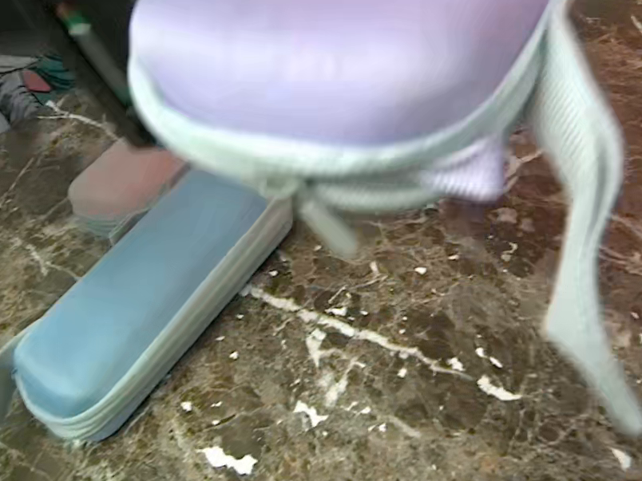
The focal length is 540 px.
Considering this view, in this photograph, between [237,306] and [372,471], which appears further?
[237,306]

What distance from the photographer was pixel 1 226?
472mm

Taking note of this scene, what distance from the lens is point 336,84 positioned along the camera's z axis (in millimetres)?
82

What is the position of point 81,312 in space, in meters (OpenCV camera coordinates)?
(-0.127, 0.035, 0.310)

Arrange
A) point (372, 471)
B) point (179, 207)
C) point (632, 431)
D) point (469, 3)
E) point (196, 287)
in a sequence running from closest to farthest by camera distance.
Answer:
1. point (469, 3)
2. point (632, 431)
3. point (372, 471)
4. point (196, 287)
5. point (179, 207)

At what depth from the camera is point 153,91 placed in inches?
3.92

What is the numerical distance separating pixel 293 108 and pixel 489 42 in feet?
0.107

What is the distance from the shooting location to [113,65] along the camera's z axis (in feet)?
0.437

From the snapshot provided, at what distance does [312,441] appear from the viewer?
267mm

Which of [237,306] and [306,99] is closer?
[306,99]

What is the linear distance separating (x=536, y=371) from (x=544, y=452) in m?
0.035

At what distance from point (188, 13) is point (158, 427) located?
0.831 feet

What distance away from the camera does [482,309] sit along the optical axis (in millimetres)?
277

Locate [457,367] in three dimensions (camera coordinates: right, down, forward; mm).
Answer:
(69, 58, 262)

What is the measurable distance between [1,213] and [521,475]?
0.449 m

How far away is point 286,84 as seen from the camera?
0.085 meters

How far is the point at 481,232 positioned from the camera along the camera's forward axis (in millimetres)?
306

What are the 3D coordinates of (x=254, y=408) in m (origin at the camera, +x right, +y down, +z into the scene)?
(-0.033, 0.081, 0.290)

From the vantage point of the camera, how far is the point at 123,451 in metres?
0.302

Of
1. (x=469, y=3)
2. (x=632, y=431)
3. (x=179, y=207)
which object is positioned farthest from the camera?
(x=179, y=207)

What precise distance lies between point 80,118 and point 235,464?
393 millimetres

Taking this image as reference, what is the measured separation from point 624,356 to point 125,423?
26.0cm

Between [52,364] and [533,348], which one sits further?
[52,364]
